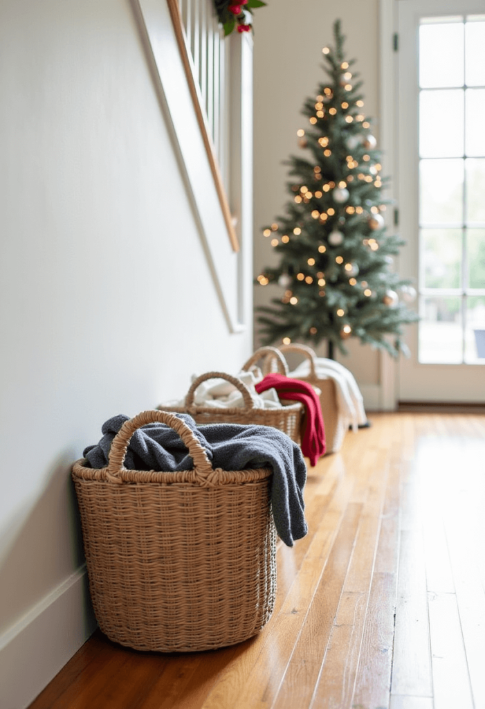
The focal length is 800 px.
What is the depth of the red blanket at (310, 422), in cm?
292.6
